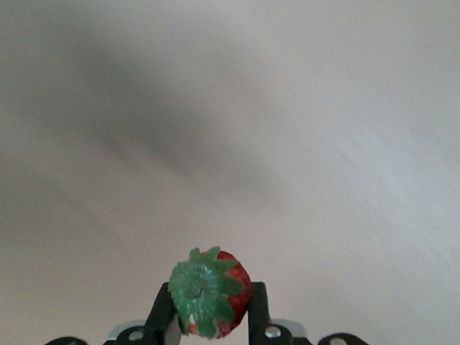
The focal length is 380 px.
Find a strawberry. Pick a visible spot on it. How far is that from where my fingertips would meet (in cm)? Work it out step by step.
Where the fingertips would meet: at (213, 303), depth ≈ 16.4 cm
Strawberry: at (211, 283), depth ≈ 13.6 cm
Ahead = object depth − fingertip depth = 13.6 − 16.4 = -2.8 cm
Right of the fingertips ≈ 0.1 cm
Down from the fingertips ≈ -1.7 cm
Total distance = √(ahead² + right² + down²) = √((-2.8)² + 0.1² + (-1.7)²) = 3.3 cm
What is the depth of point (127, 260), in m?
0.308
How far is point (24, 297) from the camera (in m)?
0.325
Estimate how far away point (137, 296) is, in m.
0.313
